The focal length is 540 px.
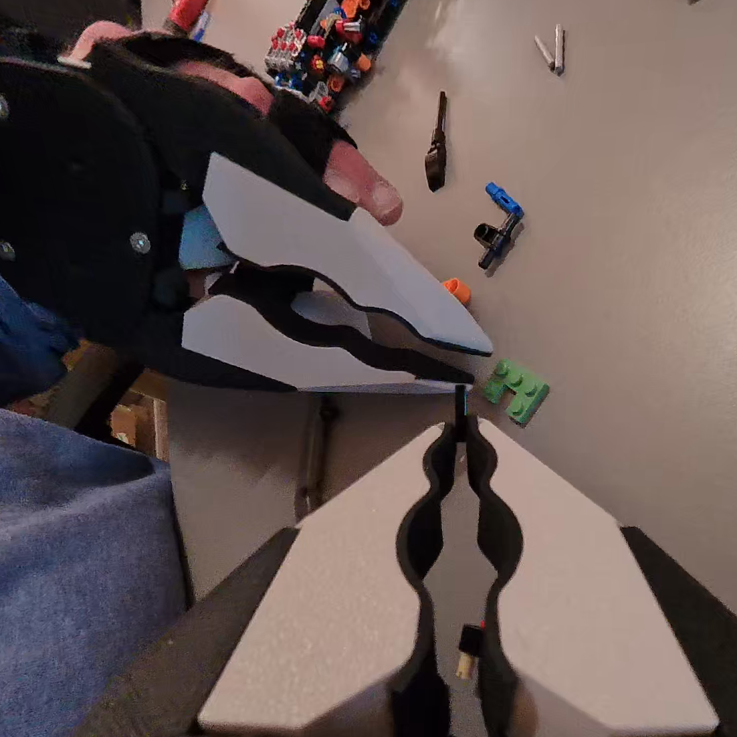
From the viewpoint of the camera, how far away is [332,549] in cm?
8.7

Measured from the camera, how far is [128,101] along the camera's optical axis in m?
0.17

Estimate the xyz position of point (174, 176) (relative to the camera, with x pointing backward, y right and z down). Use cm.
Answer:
(-18.4, -5.4, -5.2)

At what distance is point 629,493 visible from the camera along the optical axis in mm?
144

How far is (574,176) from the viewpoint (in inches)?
8.45

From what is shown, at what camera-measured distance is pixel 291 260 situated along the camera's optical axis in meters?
0.18

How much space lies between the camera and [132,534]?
1.046ft

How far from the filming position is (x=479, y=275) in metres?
0.23

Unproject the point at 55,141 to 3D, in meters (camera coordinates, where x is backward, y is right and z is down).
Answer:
(-0.178, -0.081, -0.057)

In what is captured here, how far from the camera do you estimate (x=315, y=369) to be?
20.1cm

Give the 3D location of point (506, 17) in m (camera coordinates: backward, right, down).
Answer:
(-0.293, 0.071, -0.165)

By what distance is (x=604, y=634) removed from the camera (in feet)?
0.21
